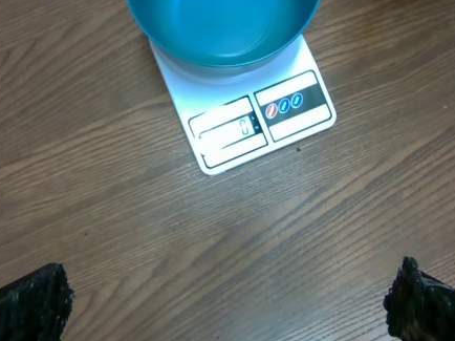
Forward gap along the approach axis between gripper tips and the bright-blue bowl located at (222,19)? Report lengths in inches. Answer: Estimated 11.8 inches.
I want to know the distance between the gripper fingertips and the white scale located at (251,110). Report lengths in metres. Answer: It measures 0.270 metres.
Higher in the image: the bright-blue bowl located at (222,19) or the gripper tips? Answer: The bright-blue bowl located at (222,19) is higher in the image.
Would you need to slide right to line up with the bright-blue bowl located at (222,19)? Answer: no
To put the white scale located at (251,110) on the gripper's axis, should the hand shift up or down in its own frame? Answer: To aim directly at the white scale located at (251,110), the end effector must shift, in its own frame, down.
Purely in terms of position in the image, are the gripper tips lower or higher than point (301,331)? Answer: The gripper tips are higher in the image.
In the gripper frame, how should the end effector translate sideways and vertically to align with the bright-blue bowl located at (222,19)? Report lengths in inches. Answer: The gripper should go 0.6 inches left and 2.0 inches up.
